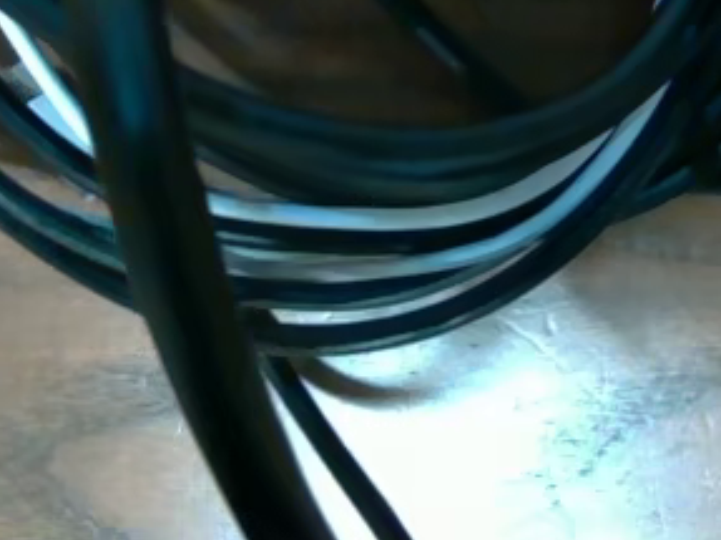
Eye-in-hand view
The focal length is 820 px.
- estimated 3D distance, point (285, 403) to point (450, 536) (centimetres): 3.9
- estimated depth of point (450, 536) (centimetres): 14.6
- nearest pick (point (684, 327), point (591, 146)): point (591, 146)
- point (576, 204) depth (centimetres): 10.6
